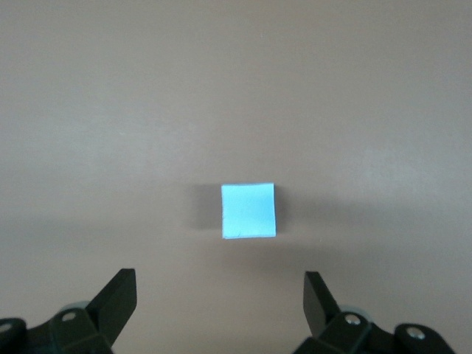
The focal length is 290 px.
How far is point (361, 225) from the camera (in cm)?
37.8
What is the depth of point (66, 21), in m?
0.360
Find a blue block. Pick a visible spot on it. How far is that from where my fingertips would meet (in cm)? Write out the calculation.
Where the fingertips would meet: pixel (220, 288), depth ≈ 16.4 cm
Blue block: pixel (248, 203), depth ≈ 30.7 cm
Ahead = object depth - fingertip depth = 30.7 - 16.4 = 14.3 cm
Right of the fingertips ≈ 2.1 cm
Down from the fingertips ≈ -3.8 cm
Straight-line distance = sqrt(ahead^2 + right^2 + down^2) = sqrt(14.3^2 + 2.1^2 + (-3.8)^2) = 14.9 cm
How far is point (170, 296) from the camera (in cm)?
36.6
